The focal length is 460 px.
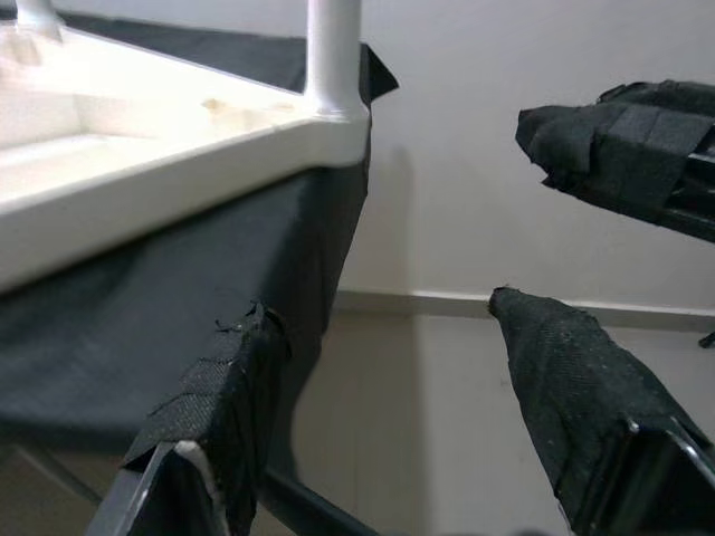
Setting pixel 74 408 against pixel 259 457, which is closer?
pixel 259 457

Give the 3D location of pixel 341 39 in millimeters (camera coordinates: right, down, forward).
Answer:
(-19, -178, 351)

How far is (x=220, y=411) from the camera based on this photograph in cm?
6.6

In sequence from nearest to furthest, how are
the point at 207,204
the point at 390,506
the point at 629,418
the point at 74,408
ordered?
1. the point at 629,418
2. the point at 74,408
3. the point at 207,204
4. the point at 390,506

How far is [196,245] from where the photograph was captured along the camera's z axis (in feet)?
0.942

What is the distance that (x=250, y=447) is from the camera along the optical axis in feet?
0.254

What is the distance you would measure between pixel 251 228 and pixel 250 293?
0.229ft

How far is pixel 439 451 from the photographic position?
92.8 centimetres

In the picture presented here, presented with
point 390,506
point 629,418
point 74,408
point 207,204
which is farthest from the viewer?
point 390,506

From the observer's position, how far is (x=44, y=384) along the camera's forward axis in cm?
19.4

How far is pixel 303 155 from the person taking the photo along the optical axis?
37.2 centimetres

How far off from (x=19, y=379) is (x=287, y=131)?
237mm

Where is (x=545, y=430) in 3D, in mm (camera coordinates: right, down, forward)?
(32, 28, 80)

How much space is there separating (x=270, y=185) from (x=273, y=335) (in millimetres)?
284

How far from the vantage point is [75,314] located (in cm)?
22.9

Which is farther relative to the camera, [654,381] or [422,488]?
[422,488]

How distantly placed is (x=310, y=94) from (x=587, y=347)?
1.166ft

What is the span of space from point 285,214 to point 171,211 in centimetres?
7.6

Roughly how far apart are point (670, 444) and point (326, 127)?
0.349 m

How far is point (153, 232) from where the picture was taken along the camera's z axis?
0.961 feet

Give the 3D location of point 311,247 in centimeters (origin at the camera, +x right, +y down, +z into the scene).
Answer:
(-3.9, -1.6, 32.9)

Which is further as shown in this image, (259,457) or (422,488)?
(422,488)

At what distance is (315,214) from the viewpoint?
345mm
